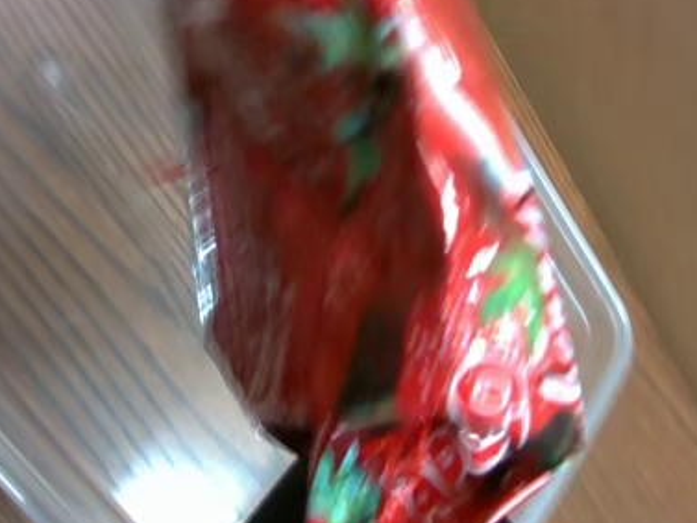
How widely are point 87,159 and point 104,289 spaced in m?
0.051

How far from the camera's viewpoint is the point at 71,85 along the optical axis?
9.51 inches

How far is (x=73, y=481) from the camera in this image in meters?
0.217

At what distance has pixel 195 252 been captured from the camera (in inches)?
9.95

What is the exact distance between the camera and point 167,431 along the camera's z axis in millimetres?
235

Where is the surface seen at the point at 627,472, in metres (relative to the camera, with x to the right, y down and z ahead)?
(0.171, 0.129, 0.355)

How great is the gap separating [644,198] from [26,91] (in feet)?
1.040

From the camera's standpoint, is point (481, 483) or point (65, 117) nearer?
point (481, 483)

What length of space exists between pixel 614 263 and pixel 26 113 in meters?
0.336

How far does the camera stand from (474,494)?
0.068 metres

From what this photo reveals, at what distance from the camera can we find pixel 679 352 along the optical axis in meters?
0.383

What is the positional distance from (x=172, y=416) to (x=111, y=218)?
0.081 metres

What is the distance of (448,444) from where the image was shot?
0.070m

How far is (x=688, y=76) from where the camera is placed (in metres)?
0.290

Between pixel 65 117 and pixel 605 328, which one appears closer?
pixel 65 117

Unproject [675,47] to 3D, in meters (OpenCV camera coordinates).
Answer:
(0.162, -0.106, 0.287)

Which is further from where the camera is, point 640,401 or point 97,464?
point 640,401
